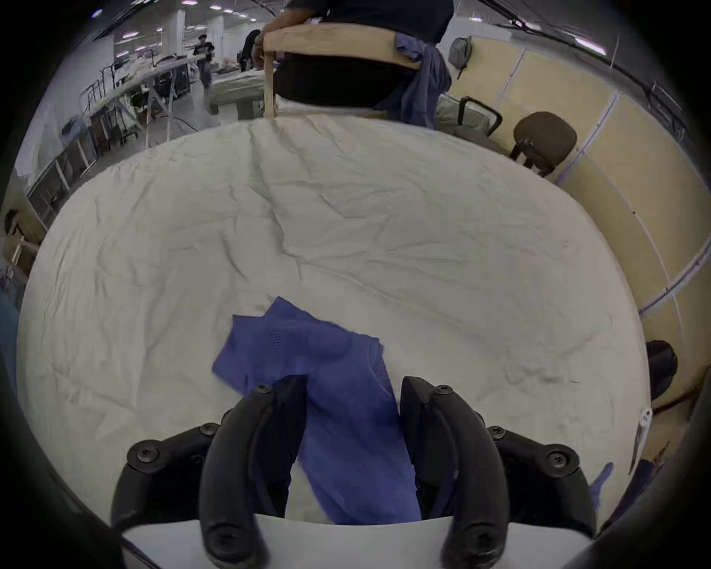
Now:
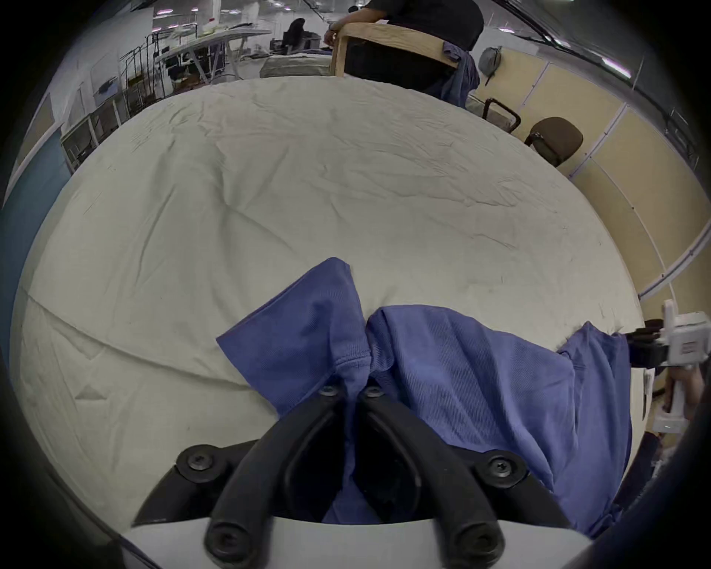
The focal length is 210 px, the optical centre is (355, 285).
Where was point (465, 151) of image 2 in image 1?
[389, 318]
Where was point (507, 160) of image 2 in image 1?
[492, 254]
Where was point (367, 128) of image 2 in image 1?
[174, 348]
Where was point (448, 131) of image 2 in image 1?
[369, 232]
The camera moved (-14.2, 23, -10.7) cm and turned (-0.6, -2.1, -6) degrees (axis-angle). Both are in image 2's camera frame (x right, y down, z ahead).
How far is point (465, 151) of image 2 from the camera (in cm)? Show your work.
In image 1: (389, 318)
Lens distortion: too large to triangulate
Estimated depth ≈ 25.2 cm
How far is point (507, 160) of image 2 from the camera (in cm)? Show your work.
In image 1: (492, 254)
Lens distortion: too large to triangulate
Estimated depth ≈ 30.1 cm
